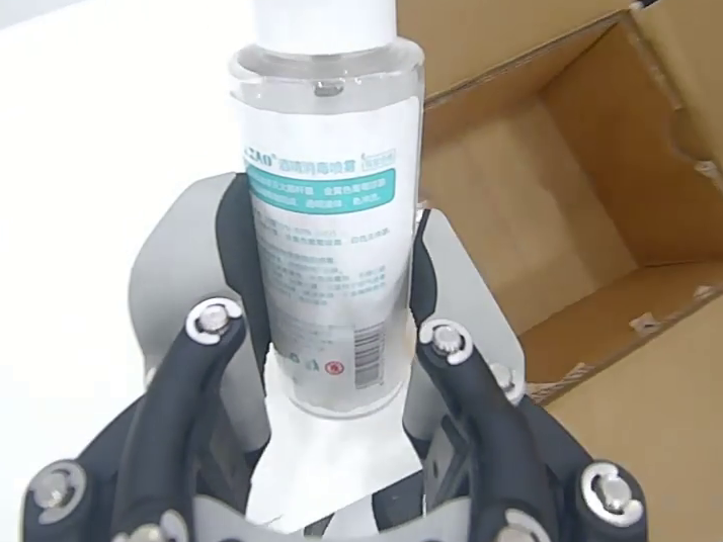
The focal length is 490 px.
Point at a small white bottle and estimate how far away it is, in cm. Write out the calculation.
Position in the image: (328, 91)
Edge pixels: (234, 80), (422, 58)
Apparent span = √((422 − 234)² + (80 − 58)²) = 189 px
Physical span ≈ 3.7 cm
Depth = focal length × physical span ÷ apparent span = 490 × 3.7 ÷ 189 = 9.6 cm
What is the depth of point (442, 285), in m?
0.104
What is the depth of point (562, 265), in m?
0.521
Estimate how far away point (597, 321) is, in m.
0.428
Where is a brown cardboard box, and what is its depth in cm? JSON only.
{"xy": [621, 169], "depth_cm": 48.3}
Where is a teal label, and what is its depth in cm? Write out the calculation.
Position in the image: (297, 195)
Edge pixels: (251, 189), (393, 192)
Apparent span = √((393 − 251)² + (192 − 189)²) = 142 px
Physical span ≈ 3.1 cm
Depth = focal length × physical span ÷ apparent span = 490 × 3.1 ÷ 142 = 10.7 cm
